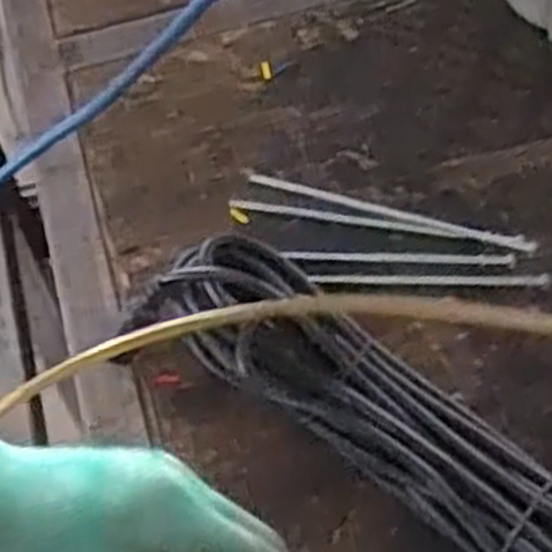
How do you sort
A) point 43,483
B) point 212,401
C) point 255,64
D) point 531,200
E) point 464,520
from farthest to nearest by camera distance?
point 255,64
point 531,200
point 212,401
point 464,520
point 43,483

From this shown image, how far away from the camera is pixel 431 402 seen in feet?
1.831

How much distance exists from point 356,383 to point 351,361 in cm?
1.3

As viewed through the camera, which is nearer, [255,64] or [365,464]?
[365,464]

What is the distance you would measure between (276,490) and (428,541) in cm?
8.6

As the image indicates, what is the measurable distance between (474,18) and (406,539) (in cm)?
39.3

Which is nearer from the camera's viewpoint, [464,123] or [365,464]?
[365,464]

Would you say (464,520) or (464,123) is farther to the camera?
(464,123)

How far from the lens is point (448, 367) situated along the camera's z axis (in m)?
0.615

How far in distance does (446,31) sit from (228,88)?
170 millimetres

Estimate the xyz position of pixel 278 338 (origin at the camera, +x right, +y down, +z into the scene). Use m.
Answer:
(0.001, 0.034, 0.565)

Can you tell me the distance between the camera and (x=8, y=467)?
37.5 centimetres

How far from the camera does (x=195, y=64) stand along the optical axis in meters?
0.736

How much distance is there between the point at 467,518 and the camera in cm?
53.3

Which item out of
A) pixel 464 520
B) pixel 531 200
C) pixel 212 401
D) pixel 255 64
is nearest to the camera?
pixel 464 520

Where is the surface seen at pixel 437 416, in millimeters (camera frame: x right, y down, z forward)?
(86, 74, 552)

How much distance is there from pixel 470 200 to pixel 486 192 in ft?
0.041

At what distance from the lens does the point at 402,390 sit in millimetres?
559

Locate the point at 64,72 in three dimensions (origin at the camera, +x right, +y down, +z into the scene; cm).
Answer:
(-16.0, -15.3, 74.1)

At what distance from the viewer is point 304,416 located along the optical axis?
55.9 cm

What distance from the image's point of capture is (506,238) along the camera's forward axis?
654 millimetres

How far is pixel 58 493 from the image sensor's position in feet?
1.221

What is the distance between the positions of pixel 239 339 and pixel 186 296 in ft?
0.130
